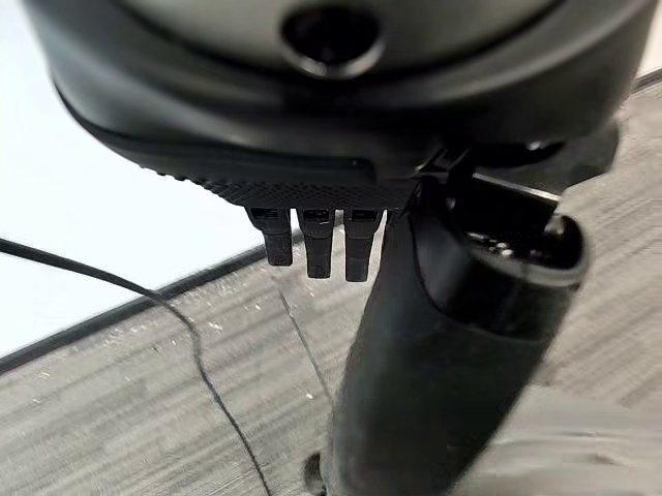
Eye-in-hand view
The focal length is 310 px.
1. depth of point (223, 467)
549 millimeters.
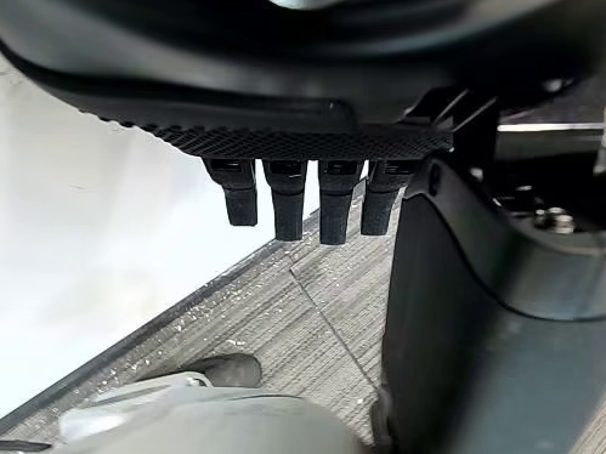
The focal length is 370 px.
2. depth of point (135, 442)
137 millimeters.
